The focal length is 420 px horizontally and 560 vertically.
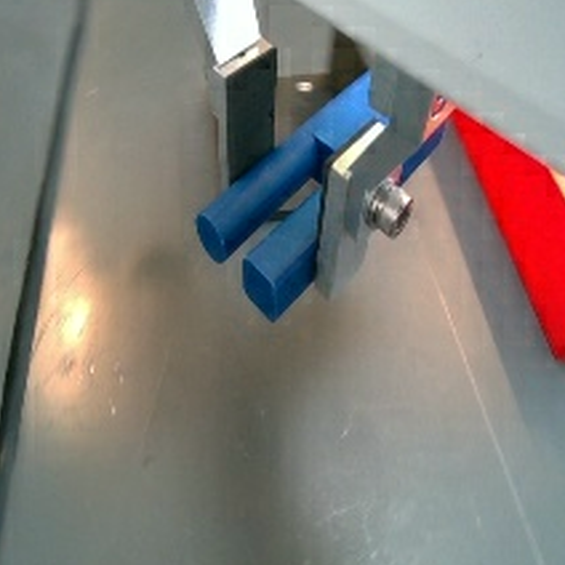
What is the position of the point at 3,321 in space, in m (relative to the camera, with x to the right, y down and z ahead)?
(-0.150, 0.016, 0.216)

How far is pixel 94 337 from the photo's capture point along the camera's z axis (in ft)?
0.76

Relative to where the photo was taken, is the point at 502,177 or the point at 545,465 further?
the point at 502,177

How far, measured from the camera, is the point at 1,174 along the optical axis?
25.1cm

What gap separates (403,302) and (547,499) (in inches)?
4.08

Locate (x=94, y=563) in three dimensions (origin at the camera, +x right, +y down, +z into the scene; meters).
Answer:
(-0.083, 0.093, 0.175)

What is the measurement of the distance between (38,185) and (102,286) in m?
0.08

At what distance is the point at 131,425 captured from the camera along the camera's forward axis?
0.682 feet

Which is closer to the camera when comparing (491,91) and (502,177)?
(491,91)

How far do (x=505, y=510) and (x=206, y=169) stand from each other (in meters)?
0.24

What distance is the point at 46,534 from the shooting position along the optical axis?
18.0 cm

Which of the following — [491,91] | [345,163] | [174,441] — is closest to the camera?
[491,91]

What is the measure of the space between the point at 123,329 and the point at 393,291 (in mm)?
162

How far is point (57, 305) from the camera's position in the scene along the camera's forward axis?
240 mm

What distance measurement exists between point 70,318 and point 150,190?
0.09 meters

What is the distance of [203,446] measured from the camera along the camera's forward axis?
0.673ft

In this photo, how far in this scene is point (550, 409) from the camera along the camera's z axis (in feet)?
0.75

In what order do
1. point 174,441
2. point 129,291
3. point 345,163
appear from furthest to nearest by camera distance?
point 129,291 > point 174,441 > point 345,163

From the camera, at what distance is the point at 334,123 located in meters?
0.17

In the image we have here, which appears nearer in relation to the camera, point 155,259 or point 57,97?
point 155,259

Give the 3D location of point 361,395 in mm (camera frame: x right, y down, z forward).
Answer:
(42, 46, 224)

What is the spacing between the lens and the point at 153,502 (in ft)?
0.62

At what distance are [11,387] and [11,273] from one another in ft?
0.17
